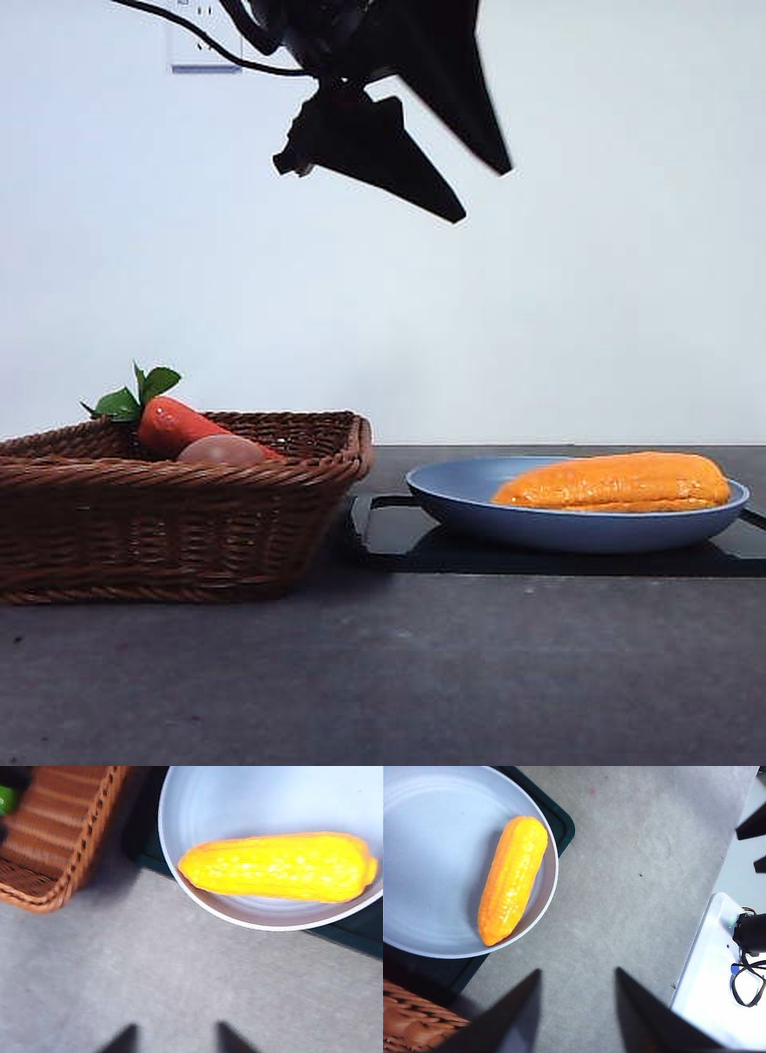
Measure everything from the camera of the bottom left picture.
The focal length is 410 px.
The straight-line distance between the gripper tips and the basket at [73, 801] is 0.33 metres.
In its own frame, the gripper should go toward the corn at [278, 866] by 0.07 metres to the right and 0.02 metres up.
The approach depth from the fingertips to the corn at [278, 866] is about 0.17 metres.
